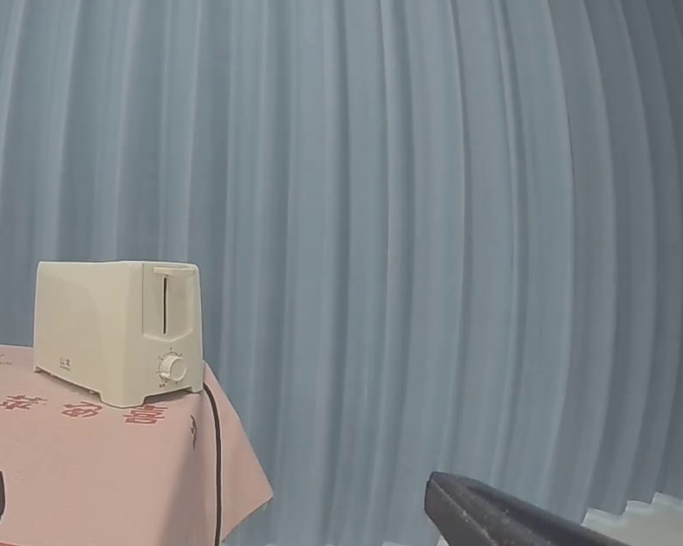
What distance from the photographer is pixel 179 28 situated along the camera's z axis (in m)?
1.205

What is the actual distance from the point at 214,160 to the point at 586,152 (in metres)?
1.250

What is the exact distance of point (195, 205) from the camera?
120.4cm

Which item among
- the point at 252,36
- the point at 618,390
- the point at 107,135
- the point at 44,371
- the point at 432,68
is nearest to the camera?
the point at 44,371

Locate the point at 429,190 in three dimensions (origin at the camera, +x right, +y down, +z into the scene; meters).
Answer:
(0.272, -0.248, 1.395)

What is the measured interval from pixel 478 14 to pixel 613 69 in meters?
0.575

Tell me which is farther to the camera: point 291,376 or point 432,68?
point 432,68

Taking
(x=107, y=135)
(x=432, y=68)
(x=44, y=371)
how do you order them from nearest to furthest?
(x=44, y=371) < (x=107, y=135) < (x=432, y=68)

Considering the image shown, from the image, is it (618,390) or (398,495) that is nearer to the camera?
(398,495)

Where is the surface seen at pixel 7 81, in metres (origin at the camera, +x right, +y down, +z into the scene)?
(-0.987, -0.597, 1.056)

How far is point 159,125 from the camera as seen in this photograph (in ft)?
3.951

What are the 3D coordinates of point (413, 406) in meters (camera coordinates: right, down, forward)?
(0.231, 0.409, 1.400)

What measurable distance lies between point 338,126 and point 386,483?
3.582 feet

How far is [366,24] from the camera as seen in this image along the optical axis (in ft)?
4.418

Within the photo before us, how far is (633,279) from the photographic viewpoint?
61.68 inches

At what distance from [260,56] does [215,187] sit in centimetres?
42.3

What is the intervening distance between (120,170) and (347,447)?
1.062 metres

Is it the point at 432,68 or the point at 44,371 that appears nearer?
the point at 44,371

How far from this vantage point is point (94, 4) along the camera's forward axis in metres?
1.141

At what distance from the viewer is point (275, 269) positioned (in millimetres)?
1290

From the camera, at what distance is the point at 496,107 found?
1.442 metres

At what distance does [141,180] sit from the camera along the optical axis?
1179mm

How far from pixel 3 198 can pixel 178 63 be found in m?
0.666
